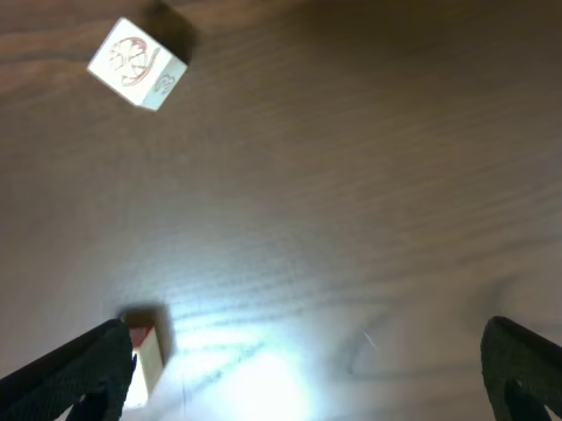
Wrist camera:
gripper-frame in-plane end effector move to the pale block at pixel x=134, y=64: Left 8.0 cm, up 5.9 cm
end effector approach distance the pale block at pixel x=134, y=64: 12.0 cm
